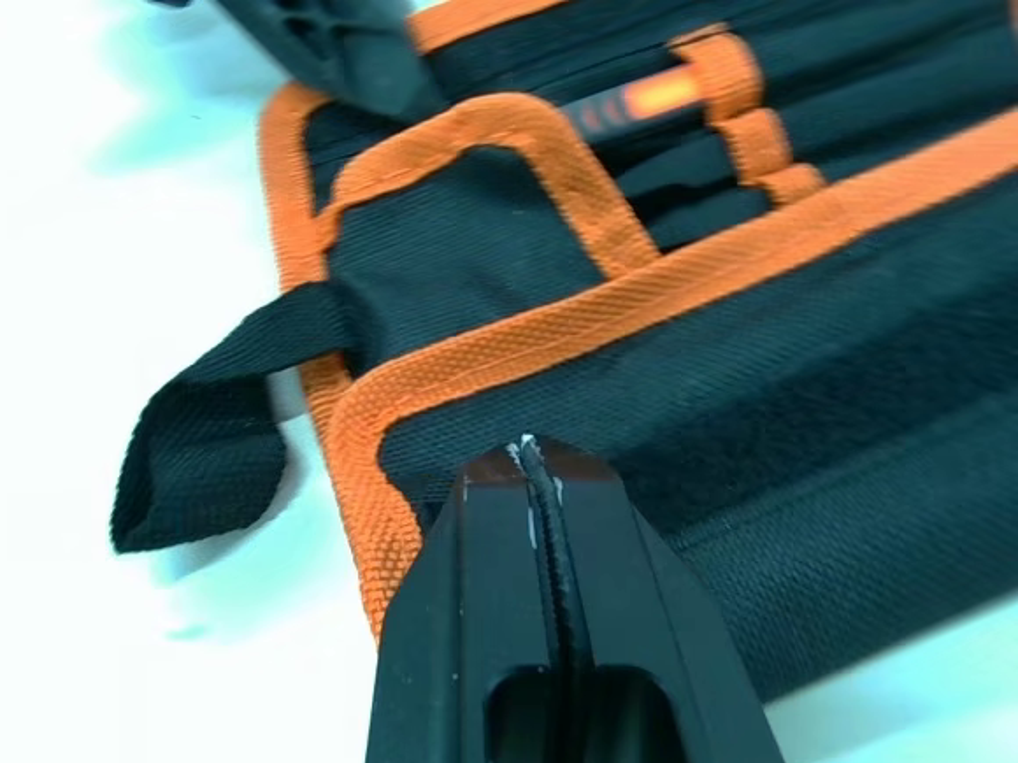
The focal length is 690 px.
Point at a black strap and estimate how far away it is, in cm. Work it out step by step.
Position in the image: (204, 460)
Edge pixels: (161, 545), (293, 290)
Apparent size = √((293 − 161)² + (545 − 290)²) = 287 px
Actual size ≈ 4.9 cm
Distance from the camera = focal length × actual size / apparent size = 690 × 4.9 / 287 = 11.8 cm
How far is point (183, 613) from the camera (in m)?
0.099
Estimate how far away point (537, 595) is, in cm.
6.5
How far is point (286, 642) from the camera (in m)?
0.096
